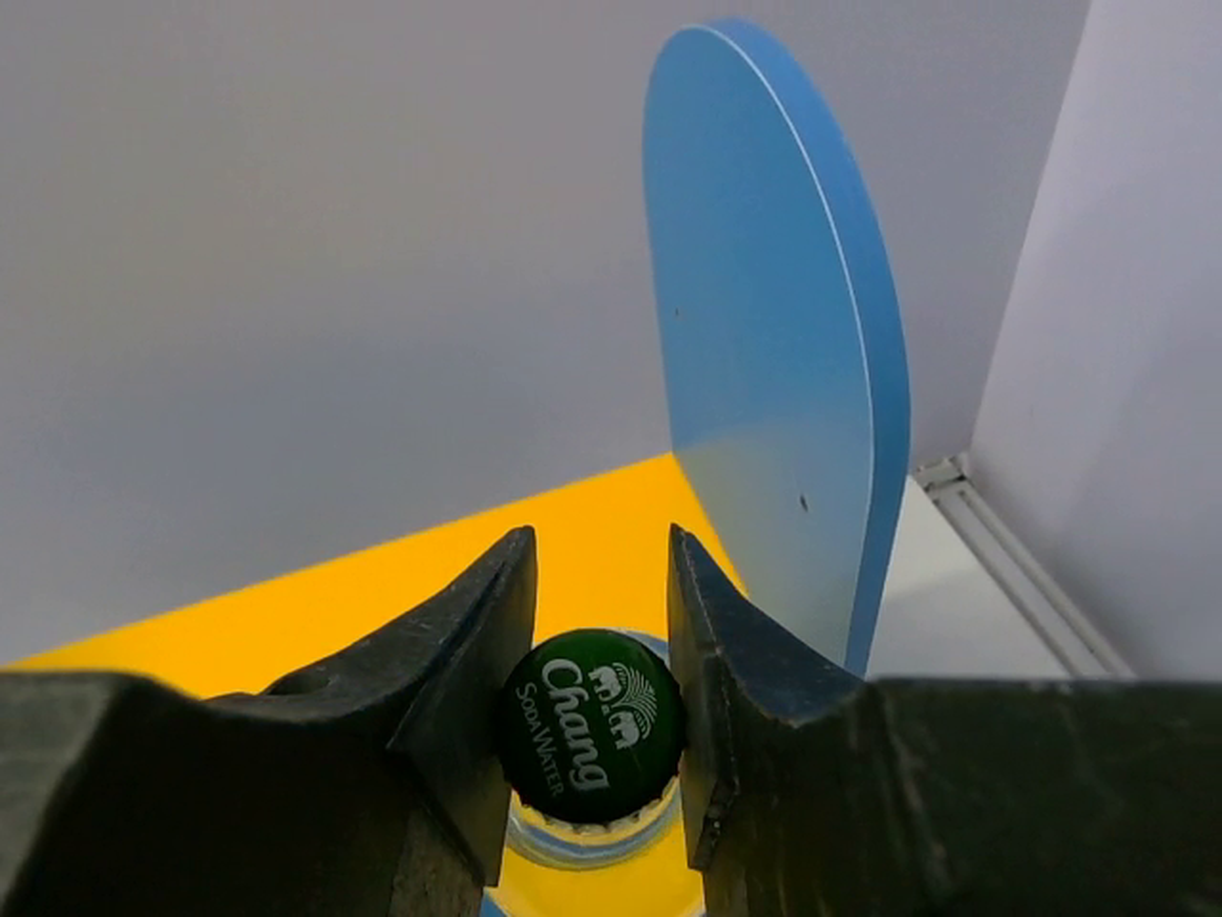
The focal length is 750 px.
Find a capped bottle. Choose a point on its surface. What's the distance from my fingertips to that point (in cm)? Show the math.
Where the fingertips would meet: pixel (600, 548), depth ≈ 14.9 cm
Capped bottle: pixel (592, 736), depth ≈ 10.2 cm
Forward = object depth - fingertip depth = 10.2 - 14.9 = -4.7 cm
Right of the fingertips ≈ 0.1 cm
Down from the fingertips ≈ 2.0 cm
Distance = sqrt(forward^2 + right^2 + down^2) = sqrt((-4.7)^2 + 0.1^2 + 2.0^2) = 5.1 cm
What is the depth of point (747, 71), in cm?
20.8
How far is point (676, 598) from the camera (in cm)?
11.4
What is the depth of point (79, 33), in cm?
36.3
